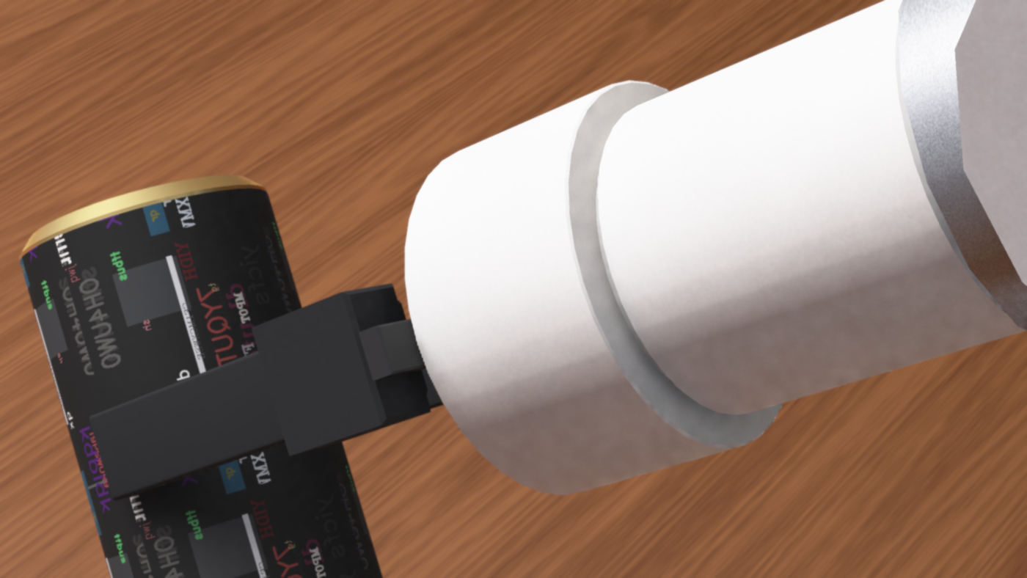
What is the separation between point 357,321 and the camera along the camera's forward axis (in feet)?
1.347

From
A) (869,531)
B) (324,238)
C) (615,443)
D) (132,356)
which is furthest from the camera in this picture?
(324,238)

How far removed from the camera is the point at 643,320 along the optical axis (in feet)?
1.276

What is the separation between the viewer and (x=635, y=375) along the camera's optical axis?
15.44 inches

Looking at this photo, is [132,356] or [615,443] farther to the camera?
[132,356]

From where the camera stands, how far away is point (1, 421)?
1.008 meters

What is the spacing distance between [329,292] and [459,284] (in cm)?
68.9

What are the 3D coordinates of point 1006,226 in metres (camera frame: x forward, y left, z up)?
(0.338, -0.084, 0.011)

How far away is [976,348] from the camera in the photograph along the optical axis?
1.043 metres

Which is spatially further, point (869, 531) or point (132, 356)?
point (869, 531)

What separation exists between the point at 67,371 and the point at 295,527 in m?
0.070

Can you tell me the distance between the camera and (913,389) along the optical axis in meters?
1.018

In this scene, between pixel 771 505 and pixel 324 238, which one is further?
pixel 324 238

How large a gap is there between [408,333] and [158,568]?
0.359ft

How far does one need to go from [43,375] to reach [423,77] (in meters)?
0.347

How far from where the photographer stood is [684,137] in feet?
1.264

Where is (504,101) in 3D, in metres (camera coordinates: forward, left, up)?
(1.239, 0.006, 0.118)

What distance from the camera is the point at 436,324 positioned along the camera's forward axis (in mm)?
410

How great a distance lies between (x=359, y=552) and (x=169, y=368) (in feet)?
0.220

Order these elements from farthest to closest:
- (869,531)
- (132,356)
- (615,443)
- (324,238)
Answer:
(324,238) → (869,531) → (132,356) → (615,443)

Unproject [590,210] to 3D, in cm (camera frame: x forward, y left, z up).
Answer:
(39.7, -1.5, 1.6)

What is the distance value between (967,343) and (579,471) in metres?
0.089

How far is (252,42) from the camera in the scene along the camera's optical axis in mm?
1300
